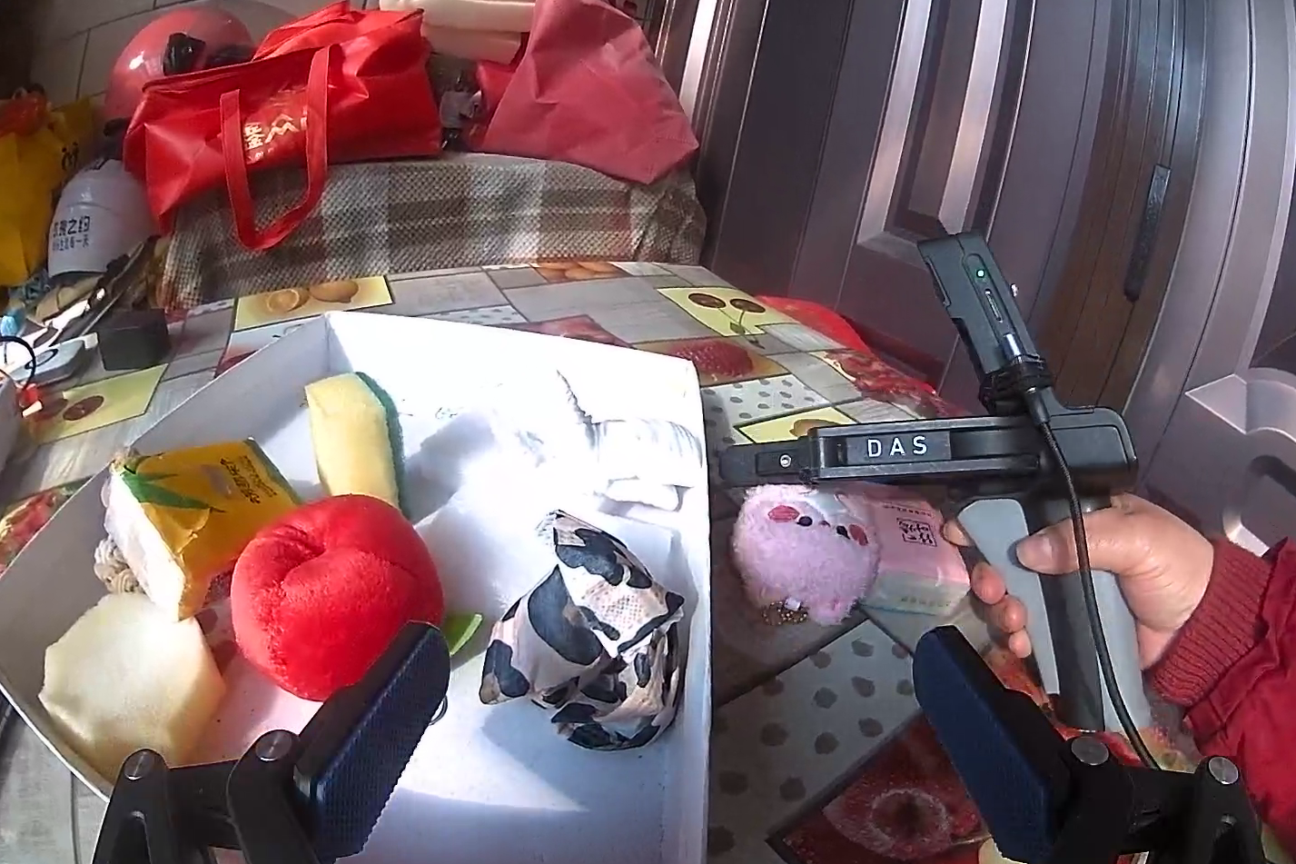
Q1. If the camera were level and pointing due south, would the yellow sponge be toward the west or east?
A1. east

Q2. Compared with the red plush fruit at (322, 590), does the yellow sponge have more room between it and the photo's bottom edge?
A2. yes

